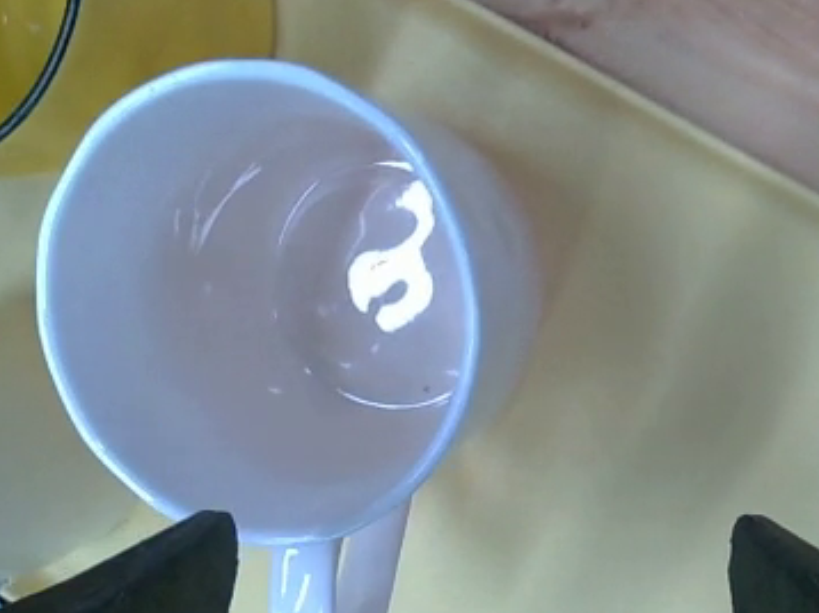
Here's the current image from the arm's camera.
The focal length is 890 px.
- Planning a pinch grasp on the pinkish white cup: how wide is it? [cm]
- ~8.7 cm
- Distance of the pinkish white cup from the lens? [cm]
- ~24.4 cm
